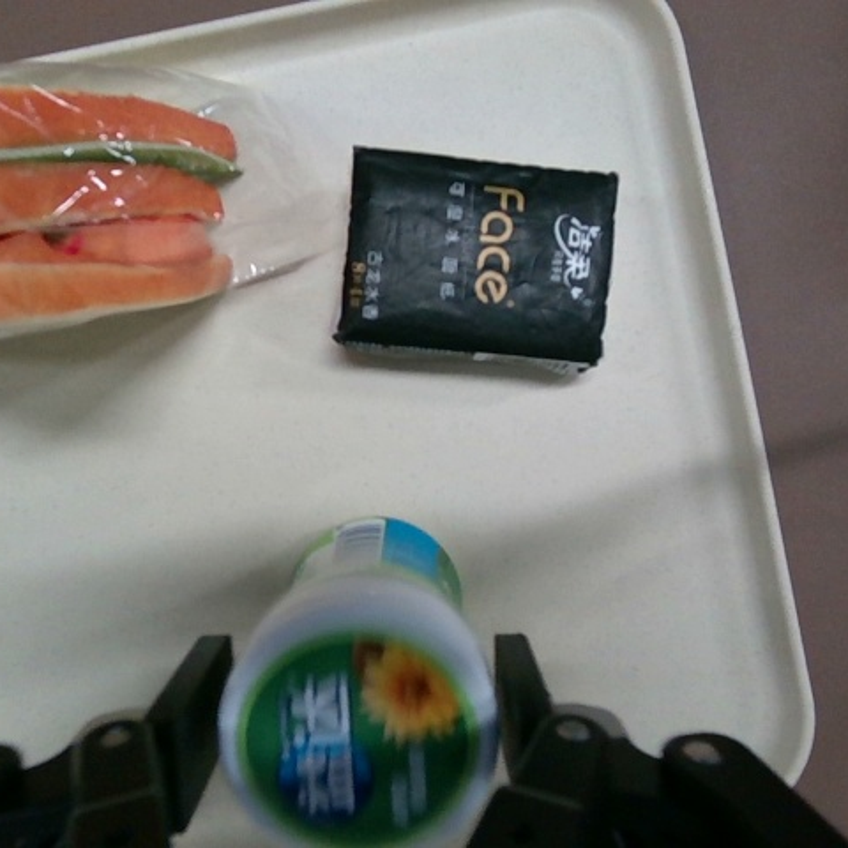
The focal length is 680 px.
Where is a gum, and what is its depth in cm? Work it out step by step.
Location: (357, 721)
Edges: (227, 682), (492, 682)
Size in the image = 492 - 227 = 265 px
Actual size ≈ 4.9 cm
Depth = focal length · actual size / size in the image = 680 · 4.9 / 265 = 12.6 cm
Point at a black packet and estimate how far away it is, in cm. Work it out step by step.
Location: (474, 262)
Edges: (347, 246), (609, 274)
Size in the image = √((609 - 347)² + (274 - 246)²) = 263 px
Actual size ≈ 7.0 cm
Depth = focal length · actual size / size in the image = 680 · 7.0 / 263 = 18.1 cm
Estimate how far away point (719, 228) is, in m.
0.202
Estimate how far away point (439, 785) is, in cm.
12.6
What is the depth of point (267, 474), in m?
0.210
